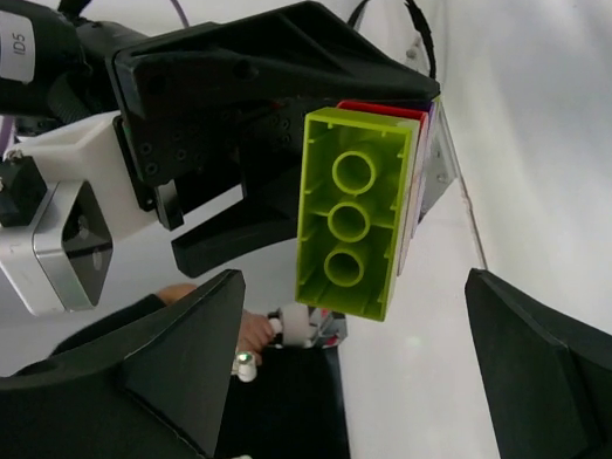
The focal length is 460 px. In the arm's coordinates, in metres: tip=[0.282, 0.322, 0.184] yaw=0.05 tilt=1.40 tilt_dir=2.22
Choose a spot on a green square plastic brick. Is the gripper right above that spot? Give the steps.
Green square plastic brick: pixel (359, 155)
Going straight down, the gripper lands at: (355, 277)
Offset right in the image ≈ 0.018 m
Offset up in the image ≈ 0.035 m
Image right, in the arm's axes = (cos(yaw), sin(yaw)) = (cos(0.05), sin(0.05)) = (0.999, 0.050)
Image up, in the arm's axes = (-sin(yaw), cos(yaw)) = (-0.050, 0.999)
Move = offset right × image right + offset up × image up = 0.018 × (0.999, 0.050) + 0.035 × (-0.050, 0.999) = (0.016, 0.036) m
Goal = tip + move = (0.282, 0.322) + (0.016, 0.036) = (0.298, 0.358) m
Distance to move = √(0.016² + 0.036²) = 0.039 m
Lined up (within 0.02 m)? 0.039 ≥ 0.02, so no
